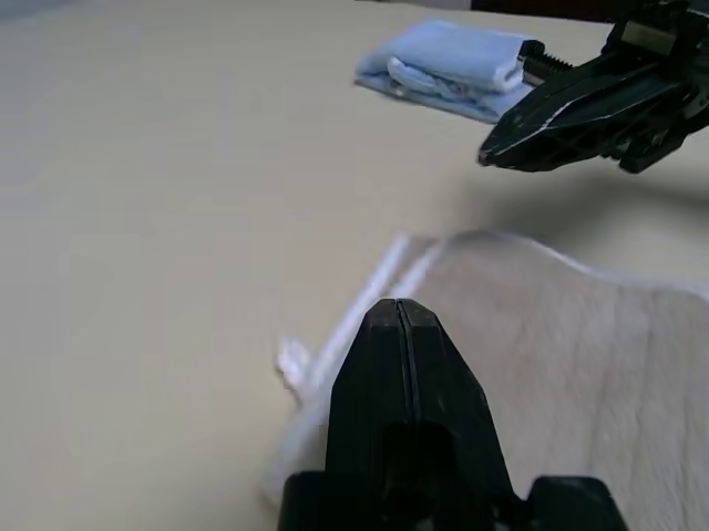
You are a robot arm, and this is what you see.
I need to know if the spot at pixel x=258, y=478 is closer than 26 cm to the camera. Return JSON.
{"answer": true}

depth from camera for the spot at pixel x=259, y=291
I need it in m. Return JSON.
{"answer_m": 0.255}

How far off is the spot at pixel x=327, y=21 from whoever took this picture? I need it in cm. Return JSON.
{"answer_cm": 64.3}

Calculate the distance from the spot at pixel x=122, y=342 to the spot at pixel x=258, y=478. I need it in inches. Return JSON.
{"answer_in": 4.4}

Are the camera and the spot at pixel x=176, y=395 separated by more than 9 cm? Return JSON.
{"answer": true}

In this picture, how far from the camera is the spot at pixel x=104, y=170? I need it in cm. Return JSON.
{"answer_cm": 36.5}

